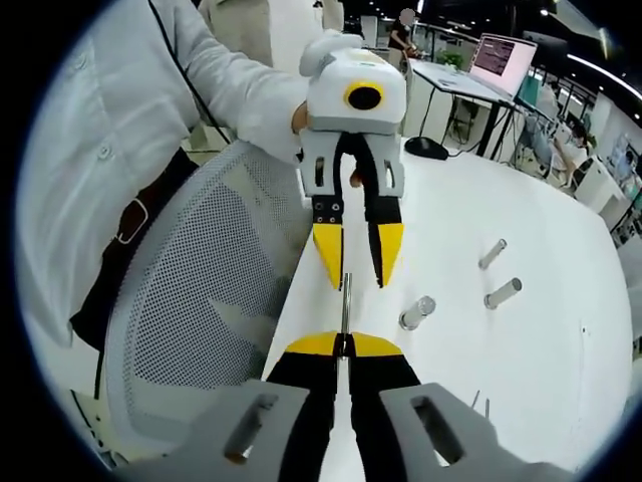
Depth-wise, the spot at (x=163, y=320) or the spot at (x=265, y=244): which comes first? spot at (x=163, y=320)
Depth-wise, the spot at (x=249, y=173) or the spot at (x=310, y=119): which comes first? spot at (x=310, y=119)
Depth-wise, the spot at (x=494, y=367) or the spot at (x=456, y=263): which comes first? spot at (x=494, y=367)
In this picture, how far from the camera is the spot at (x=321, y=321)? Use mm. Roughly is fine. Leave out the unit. 245
